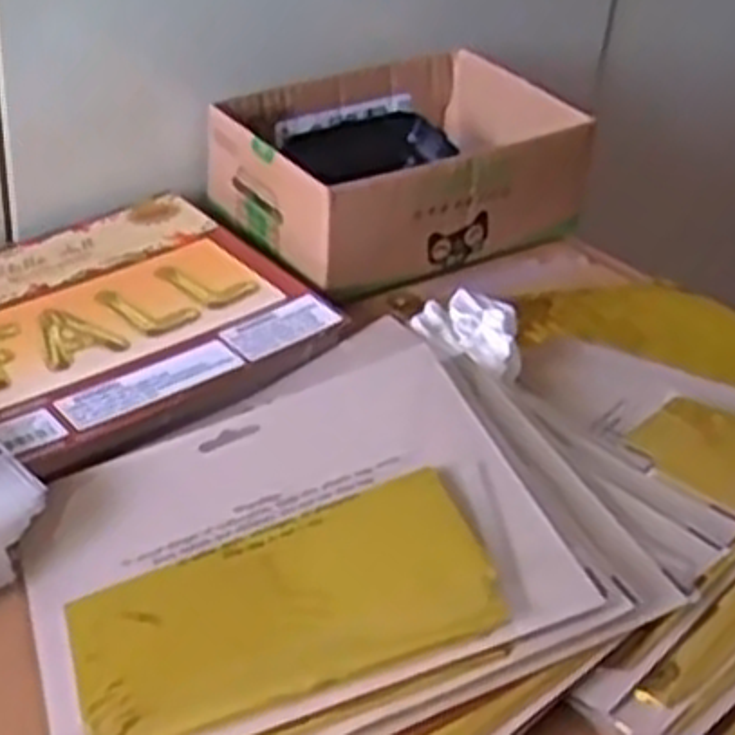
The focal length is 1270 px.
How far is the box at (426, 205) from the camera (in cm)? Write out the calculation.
Edge pixels: (209, 203), (595, 122)
True size ≈ 22.4 cm
Size in the image = sqrt((595 - 209)^2 + (203 - 122)^2) = 394 px
Depth = focal length * true size / size in the image = 1270 * 22.4 / 394 = 72.2 cm
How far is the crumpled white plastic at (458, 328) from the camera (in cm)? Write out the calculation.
Edge pixels: (412, 316), (520, 371)
True size ≈ 5.9 cm
Size in the image = sqrt((520 - 412)^2 + (371 - 316)^2) = 121 px
Depth = focal length * true size / size in the image = 1270 * 5.9 / 121 = 61.9 cm
